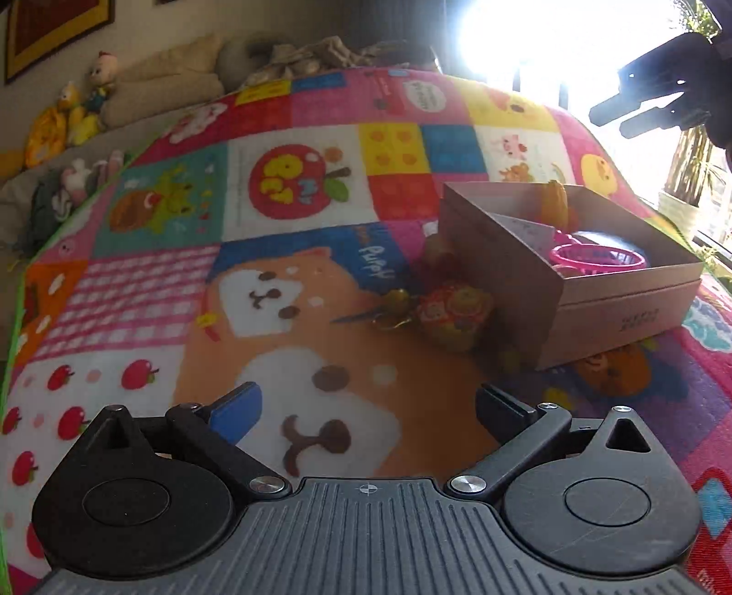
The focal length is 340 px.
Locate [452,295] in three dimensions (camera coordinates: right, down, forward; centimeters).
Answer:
(6.1, -0.4, 24.1)

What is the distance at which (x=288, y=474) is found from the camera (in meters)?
0.155

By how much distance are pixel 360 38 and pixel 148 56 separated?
846 mm

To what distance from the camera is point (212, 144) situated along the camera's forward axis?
0.464 metres

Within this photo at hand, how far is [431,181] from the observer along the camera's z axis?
19.16 inches

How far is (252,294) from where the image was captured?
0.964ft

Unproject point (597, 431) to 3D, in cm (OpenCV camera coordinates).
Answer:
(6.1, 3.4, 7.1)

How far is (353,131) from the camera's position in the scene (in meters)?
0.486

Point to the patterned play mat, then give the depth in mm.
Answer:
[293,293], 292 mm

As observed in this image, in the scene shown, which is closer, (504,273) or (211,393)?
(211,393)

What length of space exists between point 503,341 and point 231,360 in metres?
0.193

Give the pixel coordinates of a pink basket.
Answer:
(594,257)

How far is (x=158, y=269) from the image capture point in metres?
0.346

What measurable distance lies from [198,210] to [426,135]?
36.9 centimetres

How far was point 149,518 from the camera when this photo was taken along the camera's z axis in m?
0.044

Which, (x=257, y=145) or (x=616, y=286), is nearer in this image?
(x=616, y=286)

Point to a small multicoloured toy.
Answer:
(453,313)

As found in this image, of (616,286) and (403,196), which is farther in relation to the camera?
(403,196)

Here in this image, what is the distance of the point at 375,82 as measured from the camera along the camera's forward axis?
52.3 centimetres

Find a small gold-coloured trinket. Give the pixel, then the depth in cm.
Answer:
[393,304], 25.2 cm

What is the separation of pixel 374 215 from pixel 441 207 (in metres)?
0.134
